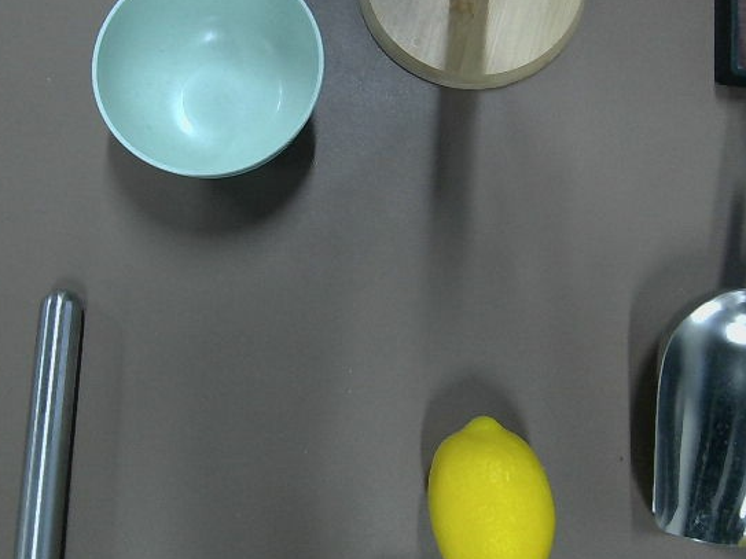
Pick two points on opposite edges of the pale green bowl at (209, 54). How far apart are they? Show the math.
Physical size ~ 13.4 cm
Edge pixels: (92, 67), (322, 67)
Apparent size = 322 - 92 = 230 px
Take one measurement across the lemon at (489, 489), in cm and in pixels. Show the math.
Physical size ~ 6.1 cm
Edge pixels: (429, 489), (550, 489)
Apparent size = 550 - 429 = 121 px
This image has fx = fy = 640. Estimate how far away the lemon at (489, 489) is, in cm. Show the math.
Depth = focal length * physical size / apparent size = 640 * 6.1 / 121 = 32.3 cm
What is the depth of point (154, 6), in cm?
39.2
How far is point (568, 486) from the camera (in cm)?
37.2
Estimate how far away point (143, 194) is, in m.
0.412
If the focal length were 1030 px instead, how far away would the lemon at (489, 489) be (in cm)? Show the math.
Depth = focal length * physical size / apparent size = 1030 * 6.1 / 121 = 51.9 cm
